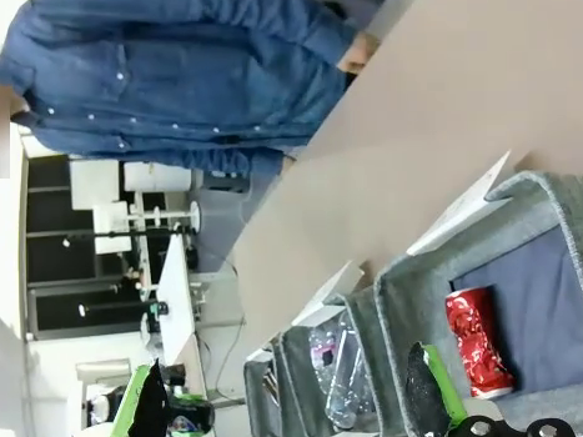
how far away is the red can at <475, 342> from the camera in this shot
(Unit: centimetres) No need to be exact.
Roughly 47 centimetres.

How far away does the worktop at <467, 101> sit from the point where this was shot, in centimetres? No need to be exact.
It's about 52 centimetres away.

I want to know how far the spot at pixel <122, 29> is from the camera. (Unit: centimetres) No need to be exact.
About 70 centimetres from the camera.

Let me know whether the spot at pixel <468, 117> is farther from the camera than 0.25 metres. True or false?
True.

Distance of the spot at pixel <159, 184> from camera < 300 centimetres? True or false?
False.

